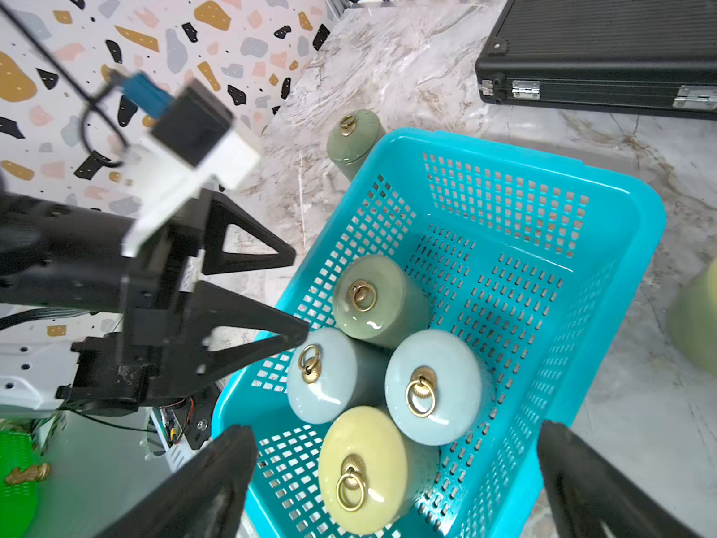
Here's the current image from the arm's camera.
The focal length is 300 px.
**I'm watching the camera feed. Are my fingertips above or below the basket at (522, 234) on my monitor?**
below

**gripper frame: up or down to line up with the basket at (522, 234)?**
down

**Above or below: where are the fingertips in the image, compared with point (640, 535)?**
above

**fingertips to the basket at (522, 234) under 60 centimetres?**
yes

